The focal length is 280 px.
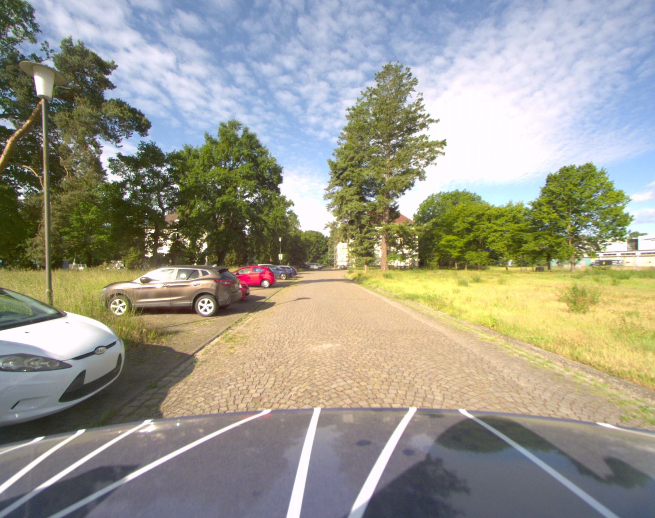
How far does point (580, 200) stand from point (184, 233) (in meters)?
45.9

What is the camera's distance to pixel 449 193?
66100mm

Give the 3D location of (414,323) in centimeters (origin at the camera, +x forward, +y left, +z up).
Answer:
(794, -240, -181)

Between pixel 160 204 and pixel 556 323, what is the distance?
41.8 m

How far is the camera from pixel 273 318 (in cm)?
880

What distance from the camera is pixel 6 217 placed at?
2249cm

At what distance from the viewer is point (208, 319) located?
8442mm

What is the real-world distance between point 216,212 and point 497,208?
141ft

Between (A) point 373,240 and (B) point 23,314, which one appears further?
(A) point 373,240

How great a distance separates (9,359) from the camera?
8.63 ft

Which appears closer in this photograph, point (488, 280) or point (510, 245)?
point (488, 280)

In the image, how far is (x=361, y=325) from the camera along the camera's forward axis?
7435mm

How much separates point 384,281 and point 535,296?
9346mm

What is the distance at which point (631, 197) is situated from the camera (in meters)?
28.0

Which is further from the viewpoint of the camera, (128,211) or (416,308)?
(128,211)

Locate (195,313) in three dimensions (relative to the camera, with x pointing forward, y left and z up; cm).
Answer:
(845, 406, -166)

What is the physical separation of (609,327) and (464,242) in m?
40.8

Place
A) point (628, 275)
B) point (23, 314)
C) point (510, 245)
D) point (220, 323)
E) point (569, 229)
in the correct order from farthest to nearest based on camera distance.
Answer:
point (510, 245), point (569, 229), point (628, 275), point (220, 323), point (23, 314)

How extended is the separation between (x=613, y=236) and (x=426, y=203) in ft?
134

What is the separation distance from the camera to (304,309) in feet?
33.5

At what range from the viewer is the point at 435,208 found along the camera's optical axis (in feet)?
206

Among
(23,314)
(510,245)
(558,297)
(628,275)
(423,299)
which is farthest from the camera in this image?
(510,245)

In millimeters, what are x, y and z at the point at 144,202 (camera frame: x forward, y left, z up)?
(32147, 21270, 6507)
